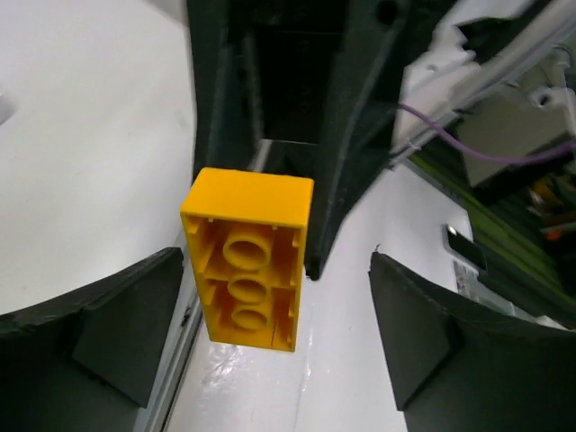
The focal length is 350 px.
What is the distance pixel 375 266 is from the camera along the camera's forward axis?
0.14 m

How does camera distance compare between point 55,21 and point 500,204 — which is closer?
point 55,21

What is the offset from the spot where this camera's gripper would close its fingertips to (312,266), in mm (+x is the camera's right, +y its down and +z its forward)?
(14, -2, -40)

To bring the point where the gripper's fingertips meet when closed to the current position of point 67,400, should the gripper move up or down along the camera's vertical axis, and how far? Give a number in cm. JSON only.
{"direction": "down", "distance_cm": 2.3}

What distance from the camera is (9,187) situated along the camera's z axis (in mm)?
368

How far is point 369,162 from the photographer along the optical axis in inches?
5.71

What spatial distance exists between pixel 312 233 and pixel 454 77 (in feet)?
2.36

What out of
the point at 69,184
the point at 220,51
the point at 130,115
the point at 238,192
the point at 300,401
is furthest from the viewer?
the point at 130,115

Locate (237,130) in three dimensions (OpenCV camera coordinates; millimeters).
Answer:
(-19, -33, 132)

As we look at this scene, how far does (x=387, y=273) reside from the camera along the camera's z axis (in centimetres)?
12.3

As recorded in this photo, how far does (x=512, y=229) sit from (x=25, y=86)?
4229 mm

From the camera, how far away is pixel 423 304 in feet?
0.30

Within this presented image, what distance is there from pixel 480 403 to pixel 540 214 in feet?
17.25

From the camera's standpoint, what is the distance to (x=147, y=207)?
44.8cm

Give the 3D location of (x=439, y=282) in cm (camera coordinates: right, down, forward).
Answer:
(31.8, 13.2, 73.7)

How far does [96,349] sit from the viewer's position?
3.40 inches

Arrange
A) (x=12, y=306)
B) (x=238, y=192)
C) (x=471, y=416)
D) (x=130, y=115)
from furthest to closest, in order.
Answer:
1. (x=130, y=115)
2. (x=12, y=306)
3. (x=238, y=192)
4. (x=471, y=416)

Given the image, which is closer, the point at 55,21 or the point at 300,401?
the point at 300,401

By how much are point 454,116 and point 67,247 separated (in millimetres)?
717

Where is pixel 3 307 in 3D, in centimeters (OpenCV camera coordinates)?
(-25.9, 8.0, 31.8)

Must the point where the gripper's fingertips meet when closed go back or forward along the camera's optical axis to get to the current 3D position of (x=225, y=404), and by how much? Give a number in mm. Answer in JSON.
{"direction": "forward", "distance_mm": 231}

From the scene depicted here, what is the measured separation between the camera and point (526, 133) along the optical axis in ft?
10.83

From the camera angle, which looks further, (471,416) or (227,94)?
(227,94)

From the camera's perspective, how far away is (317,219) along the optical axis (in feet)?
0.35

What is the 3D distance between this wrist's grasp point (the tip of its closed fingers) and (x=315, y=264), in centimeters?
4.4

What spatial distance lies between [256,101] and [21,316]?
11.7 centimetres

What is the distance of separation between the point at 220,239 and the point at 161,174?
41.6 cm
